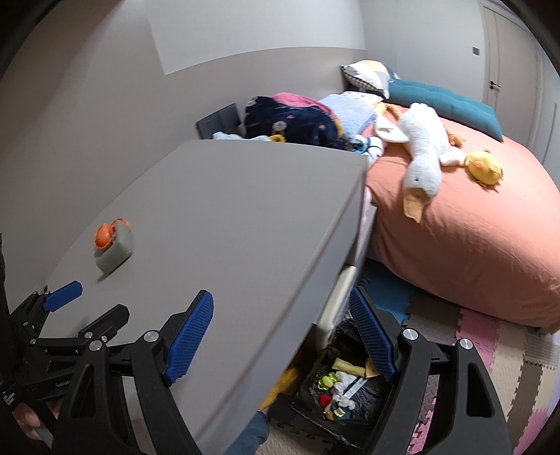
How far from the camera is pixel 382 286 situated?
917 mm

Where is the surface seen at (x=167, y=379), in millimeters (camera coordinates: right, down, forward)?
(-41, 52, 56)

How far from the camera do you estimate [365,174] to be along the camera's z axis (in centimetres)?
32.9

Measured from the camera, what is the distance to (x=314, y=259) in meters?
0.210

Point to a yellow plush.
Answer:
(484, 168)

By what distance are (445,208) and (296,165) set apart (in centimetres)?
59.8

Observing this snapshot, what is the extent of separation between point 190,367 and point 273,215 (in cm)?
19.0

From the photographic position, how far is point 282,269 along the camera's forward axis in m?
0.208

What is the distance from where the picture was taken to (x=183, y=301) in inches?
7.83

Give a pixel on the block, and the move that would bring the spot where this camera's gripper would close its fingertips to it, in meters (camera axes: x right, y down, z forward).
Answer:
(116, 250), offset (-0.231, -0.016, 0.103)

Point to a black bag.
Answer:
(310, 381)

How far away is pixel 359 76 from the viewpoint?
1240 millimetres

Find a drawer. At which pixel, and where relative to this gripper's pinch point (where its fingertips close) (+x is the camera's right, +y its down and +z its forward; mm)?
(341, 290), offset (147, 99, 377)

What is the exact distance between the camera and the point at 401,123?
79.7 cm

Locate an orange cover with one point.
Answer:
(472, 228)

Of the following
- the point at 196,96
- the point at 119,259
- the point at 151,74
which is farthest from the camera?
the point at 196,96

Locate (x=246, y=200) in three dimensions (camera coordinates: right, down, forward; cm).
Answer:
(-4.8, -4.8, 29.0)

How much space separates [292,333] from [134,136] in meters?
0.544

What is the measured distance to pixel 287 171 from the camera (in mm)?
321

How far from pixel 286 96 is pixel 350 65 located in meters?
1.272

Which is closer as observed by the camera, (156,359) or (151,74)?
(156,359)

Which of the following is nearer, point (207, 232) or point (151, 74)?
point (207, 232)

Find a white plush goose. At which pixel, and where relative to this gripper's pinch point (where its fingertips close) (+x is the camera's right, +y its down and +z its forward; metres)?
(424,150), offset (0.555, -0.370, 0.526)
